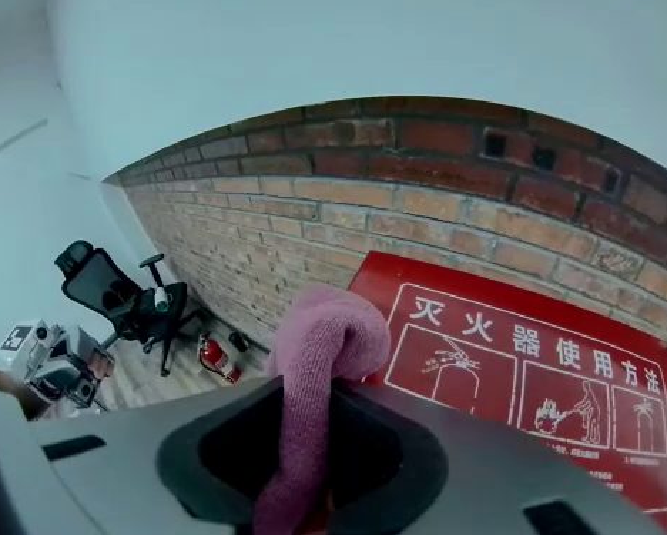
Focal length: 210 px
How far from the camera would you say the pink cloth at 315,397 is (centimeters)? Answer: 8.2
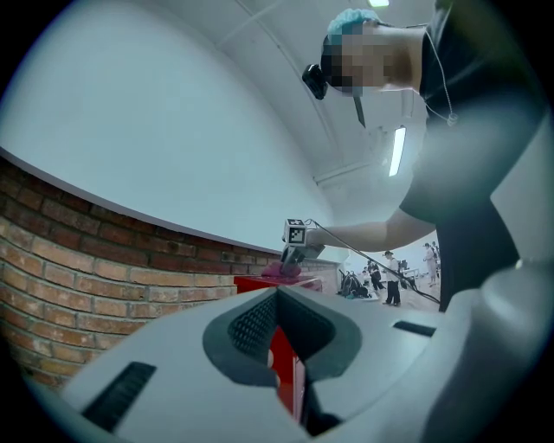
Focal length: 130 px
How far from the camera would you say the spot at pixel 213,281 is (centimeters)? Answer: 51.6
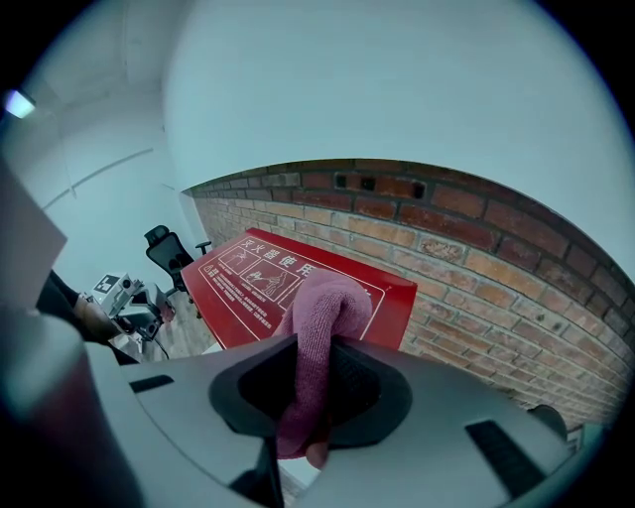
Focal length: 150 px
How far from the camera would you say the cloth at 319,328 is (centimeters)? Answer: 8.8
